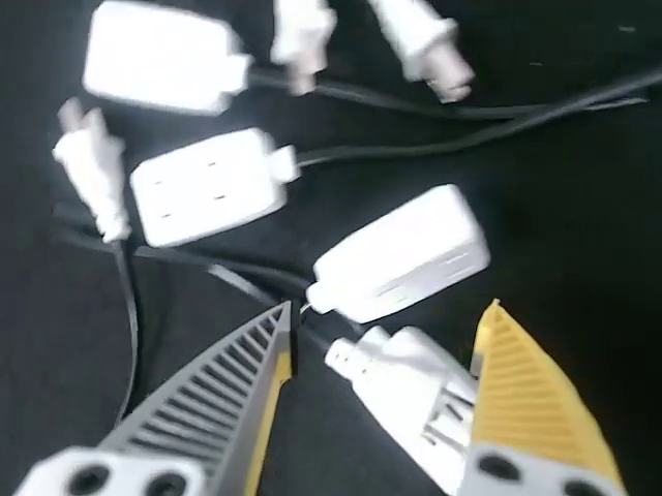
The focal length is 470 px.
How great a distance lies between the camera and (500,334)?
10.9cm

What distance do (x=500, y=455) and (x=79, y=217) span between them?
185 mm

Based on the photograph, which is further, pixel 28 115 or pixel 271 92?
pixel 28 115

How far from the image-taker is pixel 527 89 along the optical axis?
0.16m

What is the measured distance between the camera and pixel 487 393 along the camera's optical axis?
0.09 meters

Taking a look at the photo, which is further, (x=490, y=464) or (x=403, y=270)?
(x=403, y=270)

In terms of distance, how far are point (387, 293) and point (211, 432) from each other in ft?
0.26

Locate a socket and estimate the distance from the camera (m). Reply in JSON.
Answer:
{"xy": [398, 253], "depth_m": 0.143}

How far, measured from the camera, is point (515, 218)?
0.16 metres

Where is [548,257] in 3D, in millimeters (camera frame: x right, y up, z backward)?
(76, -5, -157)

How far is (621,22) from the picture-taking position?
148 millimetres

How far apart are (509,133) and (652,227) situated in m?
0.05

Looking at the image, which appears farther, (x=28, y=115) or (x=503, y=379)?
(x=28, y=115)

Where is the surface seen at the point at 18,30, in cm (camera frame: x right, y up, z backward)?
(-13.0, 9.1, -20.2)

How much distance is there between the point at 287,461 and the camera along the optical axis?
182 millimetres

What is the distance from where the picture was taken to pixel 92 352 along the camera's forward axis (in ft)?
0.66

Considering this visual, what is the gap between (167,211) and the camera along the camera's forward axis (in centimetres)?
16.9

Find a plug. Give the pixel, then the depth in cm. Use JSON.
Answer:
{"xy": [405, 385], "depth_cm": 14.7}

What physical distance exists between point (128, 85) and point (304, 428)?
0.14 m
